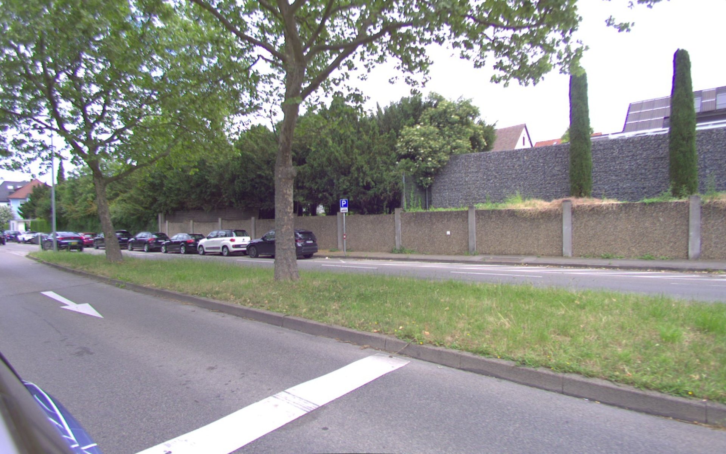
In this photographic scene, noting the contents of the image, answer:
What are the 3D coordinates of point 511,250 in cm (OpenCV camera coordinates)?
(692, 109, 1697)

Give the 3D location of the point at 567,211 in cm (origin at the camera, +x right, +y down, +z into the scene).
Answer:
(867, -56, 1553)

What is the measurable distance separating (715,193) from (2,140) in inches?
1074

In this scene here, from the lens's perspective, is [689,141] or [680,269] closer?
[680,269]

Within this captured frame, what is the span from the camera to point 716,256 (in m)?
13.1

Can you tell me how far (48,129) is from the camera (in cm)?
1573

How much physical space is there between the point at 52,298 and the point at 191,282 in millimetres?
3489

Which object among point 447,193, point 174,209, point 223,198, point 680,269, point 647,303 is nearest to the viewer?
point 647,303

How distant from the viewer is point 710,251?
13134 mm

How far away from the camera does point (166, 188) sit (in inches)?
1288

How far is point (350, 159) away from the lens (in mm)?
22469

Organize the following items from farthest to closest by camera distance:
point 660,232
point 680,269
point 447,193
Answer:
point 447,193, point 660,232, point 680,269

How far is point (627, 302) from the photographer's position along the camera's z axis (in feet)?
19.9

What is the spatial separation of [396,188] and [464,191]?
3903 mm

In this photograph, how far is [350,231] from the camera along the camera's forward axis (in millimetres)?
22099

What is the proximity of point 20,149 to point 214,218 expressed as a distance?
47.0 ft

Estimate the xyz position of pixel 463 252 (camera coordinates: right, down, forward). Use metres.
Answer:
(5.11, 1.23, 18.17)

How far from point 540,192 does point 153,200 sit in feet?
107

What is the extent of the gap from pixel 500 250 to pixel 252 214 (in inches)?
707

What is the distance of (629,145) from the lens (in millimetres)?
16929

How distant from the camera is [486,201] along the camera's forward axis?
18.3 metres

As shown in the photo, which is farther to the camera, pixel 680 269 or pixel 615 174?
pixel 615 174

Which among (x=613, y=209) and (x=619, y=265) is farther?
(x=613, y=209)
